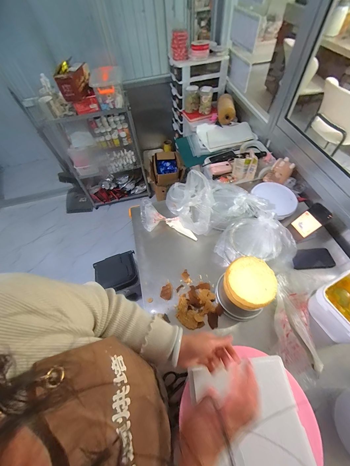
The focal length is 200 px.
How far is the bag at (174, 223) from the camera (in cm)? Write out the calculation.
Endpoints: (140, 205), (196, 240)
Actual span ≈ 28.6 cm
Apparent span = √((196 - 140)² + (240 - 205)²) = 66 px
Distance from the camera = focal length · actual span / apparent span = 200 · 28.6 / 66 = 86.7 cm
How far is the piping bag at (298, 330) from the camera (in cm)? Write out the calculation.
Endpoints: (285, 272), (306, 389)
Actual span ≈ 37.2 cm
Apparent span = √((306 - 285)² + (389 - 272)²) = 119 px
Distance from the camera = focal length · actual span / apparent span = 200 · 37.2 / 119 = 62.5 cm
